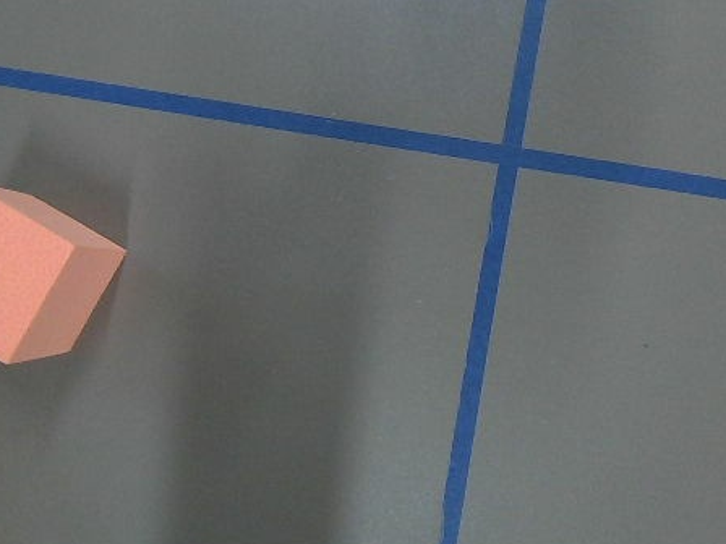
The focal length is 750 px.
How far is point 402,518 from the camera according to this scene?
0.384 m

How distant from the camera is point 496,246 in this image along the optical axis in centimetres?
38.1

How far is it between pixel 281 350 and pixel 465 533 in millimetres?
130

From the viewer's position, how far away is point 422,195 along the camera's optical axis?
382 millimetres

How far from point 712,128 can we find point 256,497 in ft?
0.977

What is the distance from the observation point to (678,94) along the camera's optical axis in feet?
1.228

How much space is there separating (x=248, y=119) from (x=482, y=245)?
0.138m

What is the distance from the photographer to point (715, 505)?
1.230 ft

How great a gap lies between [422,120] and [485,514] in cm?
20.2

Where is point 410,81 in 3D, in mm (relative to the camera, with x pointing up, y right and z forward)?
(99, 25, 383)

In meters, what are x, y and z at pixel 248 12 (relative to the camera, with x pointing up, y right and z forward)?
(0.137, -0.060, 0.387)

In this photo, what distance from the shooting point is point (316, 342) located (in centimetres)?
38.6

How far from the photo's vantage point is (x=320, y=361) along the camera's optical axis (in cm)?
38.6

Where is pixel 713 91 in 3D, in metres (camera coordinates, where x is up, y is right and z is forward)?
(0.092, 0.178, 0.373)

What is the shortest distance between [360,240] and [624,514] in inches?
7.46

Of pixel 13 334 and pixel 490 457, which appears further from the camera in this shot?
pixel 490 457

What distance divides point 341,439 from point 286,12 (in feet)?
0.734

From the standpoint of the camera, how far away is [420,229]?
0.383 meters

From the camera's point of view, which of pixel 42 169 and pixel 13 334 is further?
pixel 42 169

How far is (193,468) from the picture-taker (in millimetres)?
390
